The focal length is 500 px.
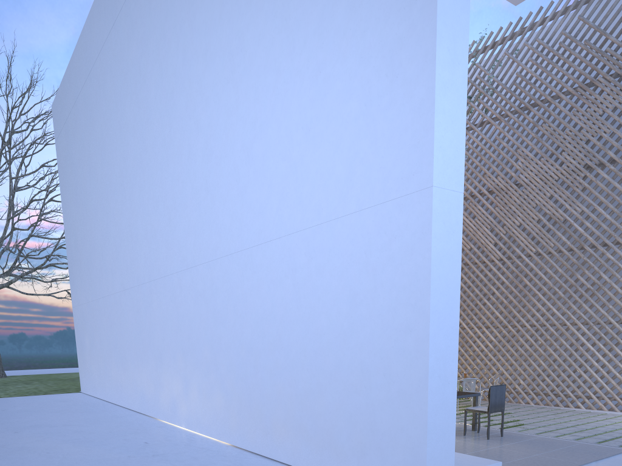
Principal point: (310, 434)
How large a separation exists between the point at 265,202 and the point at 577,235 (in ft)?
16.4

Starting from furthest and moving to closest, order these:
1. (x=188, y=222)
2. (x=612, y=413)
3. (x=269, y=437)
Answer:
(x=612, y=413) > (x=188, y=222) > (x=269, y=437)

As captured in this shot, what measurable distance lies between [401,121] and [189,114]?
236 centimetres

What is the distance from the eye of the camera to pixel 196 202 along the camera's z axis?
3.83 m

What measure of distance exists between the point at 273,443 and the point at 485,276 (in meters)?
4.14

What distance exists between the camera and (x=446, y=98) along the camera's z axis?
1987mm

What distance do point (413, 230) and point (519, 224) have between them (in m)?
4.27

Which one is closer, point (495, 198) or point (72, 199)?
point (495, 198)

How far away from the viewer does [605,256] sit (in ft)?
19.9

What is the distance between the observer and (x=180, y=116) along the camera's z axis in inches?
153

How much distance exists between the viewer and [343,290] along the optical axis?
2.54 m

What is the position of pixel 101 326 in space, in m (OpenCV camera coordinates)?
(-2.83, -1.45, 6.73)

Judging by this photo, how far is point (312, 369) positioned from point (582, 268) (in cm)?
391

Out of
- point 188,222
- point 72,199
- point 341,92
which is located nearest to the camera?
point 341,92

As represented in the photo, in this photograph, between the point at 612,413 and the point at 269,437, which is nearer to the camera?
the point at 269,437

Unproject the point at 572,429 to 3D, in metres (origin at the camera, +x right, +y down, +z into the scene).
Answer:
(2.18, -0.03, 4.17)

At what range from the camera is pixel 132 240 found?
17.1 ft

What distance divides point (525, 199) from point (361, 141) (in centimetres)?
414

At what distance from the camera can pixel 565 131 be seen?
5.14 meters

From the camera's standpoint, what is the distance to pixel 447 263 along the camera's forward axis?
212 cm

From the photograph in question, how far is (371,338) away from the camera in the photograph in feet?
7.93

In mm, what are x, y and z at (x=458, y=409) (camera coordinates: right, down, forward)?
(1602, -259, 5414)

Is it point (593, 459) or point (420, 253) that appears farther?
point (593, 459)
